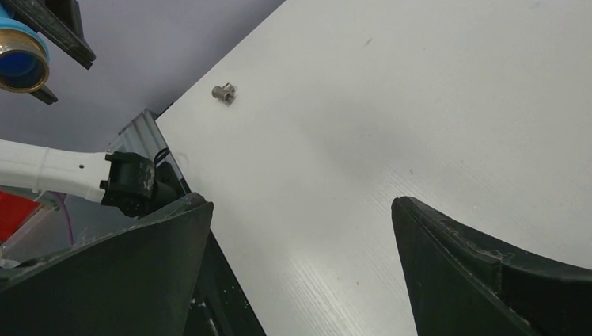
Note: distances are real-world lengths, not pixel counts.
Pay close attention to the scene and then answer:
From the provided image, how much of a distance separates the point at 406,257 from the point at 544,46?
0.51 m

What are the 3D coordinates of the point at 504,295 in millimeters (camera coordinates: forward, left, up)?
(66, -41, -25)

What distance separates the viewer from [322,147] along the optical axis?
562 millimetres

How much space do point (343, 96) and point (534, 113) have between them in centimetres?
28.1

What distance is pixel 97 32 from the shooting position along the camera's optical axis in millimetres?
660

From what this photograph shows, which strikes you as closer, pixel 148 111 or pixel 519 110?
pixel 519 110

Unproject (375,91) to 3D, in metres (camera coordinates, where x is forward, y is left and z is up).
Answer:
(0.561, -0.133, 0.127)

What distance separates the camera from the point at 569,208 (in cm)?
38.1

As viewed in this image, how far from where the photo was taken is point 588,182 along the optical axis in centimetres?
38.3

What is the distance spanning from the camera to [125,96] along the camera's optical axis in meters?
0.77

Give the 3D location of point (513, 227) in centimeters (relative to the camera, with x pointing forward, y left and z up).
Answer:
(39.9, -25.9, -7.1)

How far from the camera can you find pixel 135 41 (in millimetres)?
708

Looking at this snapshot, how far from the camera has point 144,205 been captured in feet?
1.84

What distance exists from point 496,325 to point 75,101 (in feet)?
2.77

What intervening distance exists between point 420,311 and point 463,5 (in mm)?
597

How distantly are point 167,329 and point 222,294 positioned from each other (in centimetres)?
45.2

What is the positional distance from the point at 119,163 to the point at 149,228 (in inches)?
19.42

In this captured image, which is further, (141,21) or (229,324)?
(141,21)

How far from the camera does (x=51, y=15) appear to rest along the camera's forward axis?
0.552ft

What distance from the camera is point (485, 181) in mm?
432

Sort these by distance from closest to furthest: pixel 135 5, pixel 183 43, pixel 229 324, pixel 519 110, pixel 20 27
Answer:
pixel 20 27, pixel 519 110, pixel 229 324, pixel 135 5, pixel 183 43

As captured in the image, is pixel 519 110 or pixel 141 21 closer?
pixel 519 110

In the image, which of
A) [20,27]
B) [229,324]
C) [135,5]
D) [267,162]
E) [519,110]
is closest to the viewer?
[20,27]
